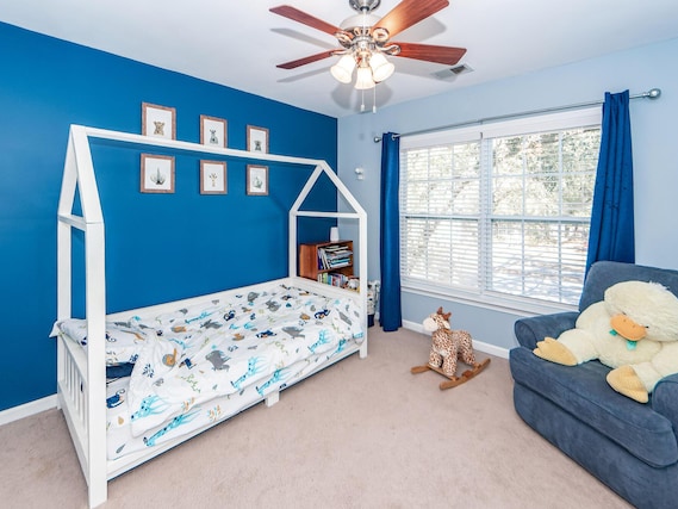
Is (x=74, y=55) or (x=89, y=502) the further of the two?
(x=74, y=55)

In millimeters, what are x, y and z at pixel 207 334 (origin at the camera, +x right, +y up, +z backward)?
(-954, -581, -2575)

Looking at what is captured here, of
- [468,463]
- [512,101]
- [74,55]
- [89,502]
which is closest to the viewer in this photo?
[89,502]

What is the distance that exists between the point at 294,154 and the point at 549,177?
2415mm

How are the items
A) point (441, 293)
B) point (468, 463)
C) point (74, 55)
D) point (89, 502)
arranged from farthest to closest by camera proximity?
point (441, 293), point (74, 55), point (468, 463), point (89, 502)

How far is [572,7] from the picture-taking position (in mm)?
1970

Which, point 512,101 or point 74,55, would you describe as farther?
point 512,101

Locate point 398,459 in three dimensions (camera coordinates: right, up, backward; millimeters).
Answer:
(321, -1108, -1931)

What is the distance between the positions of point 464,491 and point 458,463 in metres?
0.19

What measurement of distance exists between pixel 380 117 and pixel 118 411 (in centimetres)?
353

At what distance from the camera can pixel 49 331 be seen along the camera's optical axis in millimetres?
2351

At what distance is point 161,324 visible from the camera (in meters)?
2.66

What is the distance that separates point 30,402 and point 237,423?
1392mm

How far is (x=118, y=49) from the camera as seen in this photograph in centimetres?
243

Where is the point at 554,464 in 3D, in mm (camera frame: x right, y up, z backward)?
(1125, -1096, -1879)

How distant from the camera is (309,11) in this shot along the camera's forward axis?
6.44ft

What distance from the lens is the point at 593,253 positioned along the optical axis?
8.38 ft

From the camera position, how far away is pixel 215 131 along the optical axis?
3106 millimetres

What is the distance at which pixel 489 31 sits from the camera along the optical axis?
222cm

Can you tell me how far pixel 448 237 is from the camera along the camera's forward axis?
360 centimetres

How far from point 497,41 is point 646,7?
75cm

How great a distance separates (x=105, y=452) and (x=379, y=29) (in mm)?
2253

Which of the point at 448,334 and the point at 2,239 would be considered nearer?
the point at 2,239
